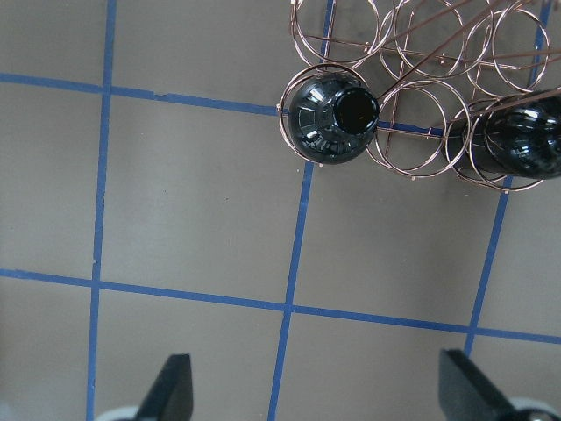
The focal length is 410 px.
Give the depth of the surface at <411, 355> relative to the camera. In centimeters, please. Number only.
52.9
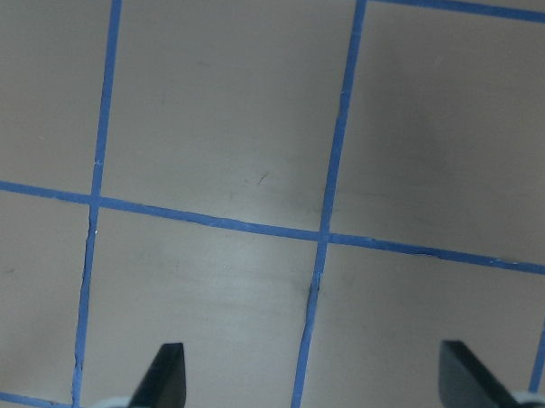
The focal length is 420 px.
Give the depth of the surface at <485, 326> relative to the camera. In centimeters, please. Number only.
42.7
